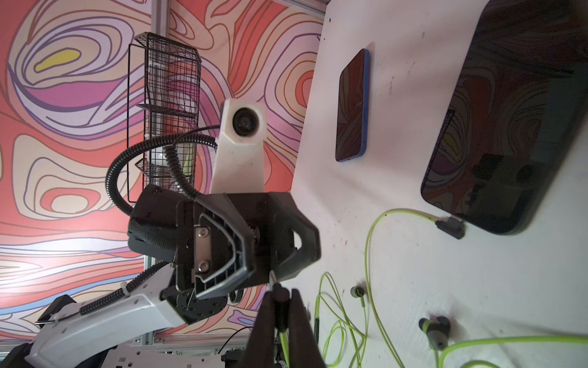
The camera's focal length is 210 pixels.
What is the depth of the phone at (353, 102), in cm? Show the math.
Physical size ≈ 15.2 cm
Edges: (350, 158), (356, 55)
Size in the image = √((356 - 350)² + (158 - 55)²) = 103 px
Distance from the camera = focal length × physical size / size in the image = 210 × 15.2 / 103 = 31.0 cm
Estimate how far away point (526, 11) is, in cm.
13.2
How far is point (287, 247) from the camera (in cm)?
16.2
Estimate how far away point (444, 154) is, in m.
0.173
